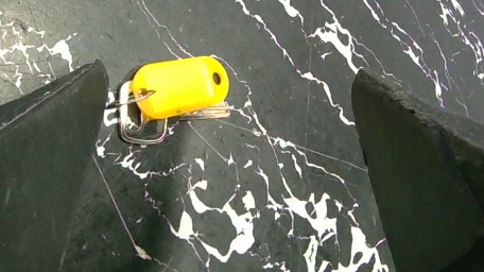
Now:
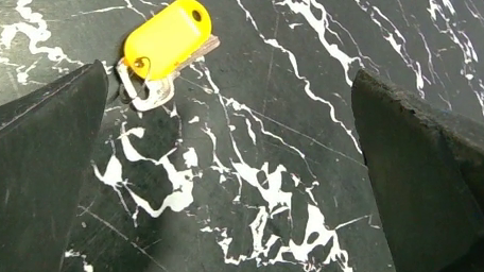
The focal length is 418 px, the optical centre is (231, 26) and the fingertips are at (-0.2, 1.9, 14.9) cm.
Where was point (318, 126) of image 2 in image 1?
[354, 150]
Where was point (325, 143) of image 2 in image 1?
[361, 166]
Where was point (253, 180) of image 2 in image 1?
[302, 212]
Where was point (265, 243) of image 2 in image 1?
[318, 270]
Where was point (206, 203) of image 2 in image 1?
[265, 241]
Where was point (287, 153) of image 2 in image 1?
[329, 181]
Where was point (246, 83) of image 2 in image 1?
[289, 120]
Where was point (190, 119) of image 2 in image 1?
[245, 164]
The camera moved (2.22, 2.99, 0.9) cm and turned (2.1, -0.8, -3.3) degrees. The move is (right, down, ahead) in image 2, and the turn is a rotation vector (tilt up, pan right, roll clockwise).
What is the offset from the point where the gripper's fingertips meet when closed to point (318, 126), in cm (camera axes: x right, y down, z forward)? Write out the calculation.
Same point in image 1: (354, 150)
Lens distortion: small
With the camera's turn undone = (354, 150) rotated by (-2.1, 0.8, 3.3) degrees = (354, 175)
Shift in y = 175 − 126 = 49 px
Pixels from centre = 175 − 26 = 149 px
Depth = (focal length × move down − pixels from centre × move ahead) / shift = (418 × 2.99 − 149 × 0.9) / 49 = (1249.82 − 134.1) / 49 = 1115.72 / 49 = 22.8 cm
Right of the camera = (x − centre x) × depth / focal length = (318 − 231) × 22.8 / 418 = 4.7 cm
Down from the camera = (y − centre y) × depth / focal length = (126 − 26) × 22.8 / 418 = 5.5 cm
From the fingertips = (right, down, depth) − fingertips = (4.7, 5.5, 22.8) − (-0.2, 1.9, 14.9) = (4.9, 3.6, 7.9) cm
Is that point where the fingertips would close? no
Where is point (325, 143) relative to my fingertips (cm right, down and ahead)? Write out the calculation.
Same point in image 1: (361, 166)
Lens distortion: small
With the camera's turn undone = (361, 166) rotated by (-2.1, 0.8, 3.3) degrees = (360, 192)
Shift in y = 192 − 143 = 49 px
Pixels from centre = 192 − 26 = 166 px
Depth = (focal length × move down − pixels from centre × move ahead) / shift = (418 × 2.99 − 166 × 0.9) / 49 = (1249.82 − 149.4) / 49 = 1100.42 / 49 = 22.5 cm
Right of the camera = (x − centre x) × depth / focal length = (325 − 231) × 22.5 / 418 = 5.1 cm
Down from the camera = (y − centre y) × depth / focal length = (143 − 26) × 22.5 / 418 = 6.3 cm
From the fingertips = (right, down, depth) − fingertips = (5.1, 6.3, 22.5) − (-0.2, 1.9, 14.9) = (5.3, 4.4, 7.6) cm
Is that point where the fingertips would close? no
